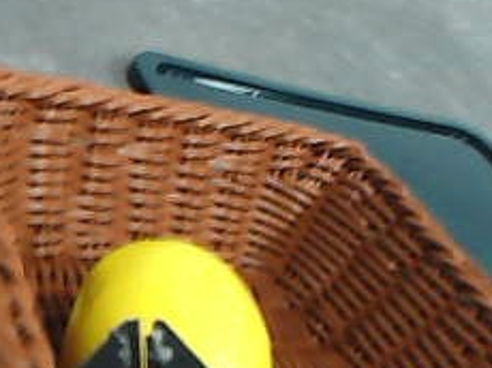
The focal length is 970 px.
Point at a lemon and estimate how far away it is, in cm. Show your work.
Location: (159, 279)
Opposite edges: (77, 297), (269, 341)
Size in the image = √((269 - 77)² + (341 - 297)²) = 197 px
Physical size ≈ 5.4 cm
Depth = focal length × physical size / size in the image = 970 × 5.4 / 197 = 26.6 cm
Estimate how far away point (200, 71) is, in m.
0.538
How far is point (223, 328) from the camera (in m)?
0.254
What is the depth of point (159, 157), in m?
0.352
